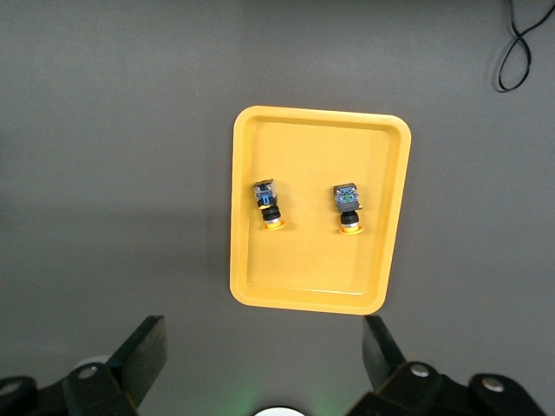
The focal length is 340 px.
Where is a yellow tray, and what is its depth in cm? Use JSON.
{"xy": [316, 269], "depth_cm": 58.5}
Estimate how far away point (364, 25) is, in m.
0.48
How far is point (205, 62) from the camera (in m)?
0.51
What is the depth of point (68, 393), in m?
0.10
